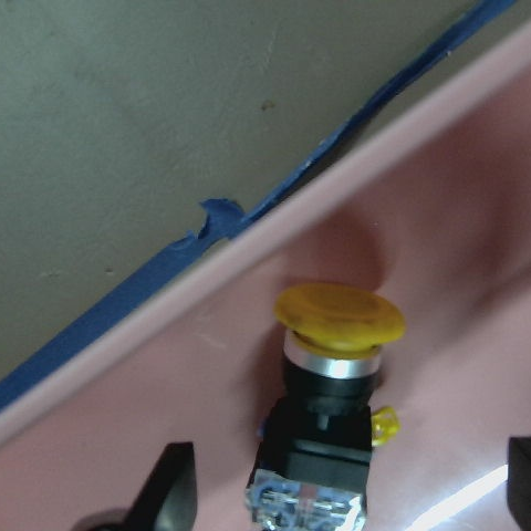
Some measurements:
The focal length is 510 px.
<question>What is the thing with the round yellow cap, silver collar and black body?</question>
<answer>A push button switch</answer>
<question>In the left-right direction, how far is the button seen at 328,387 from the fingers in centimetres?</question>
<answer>left: 0.7</answer>
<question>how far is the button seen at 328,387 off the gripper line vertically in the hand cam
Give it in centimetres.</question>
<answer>up: 2.5</answer>
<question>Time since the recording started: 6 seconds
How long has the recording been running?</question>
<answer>6 seconds</answer>
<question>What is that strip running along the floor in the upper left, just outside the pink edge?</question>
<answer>It is a strip of blue tape with a torn edge.</answer>
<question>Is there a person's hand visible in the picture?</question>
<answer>No, there isn't.</answer>
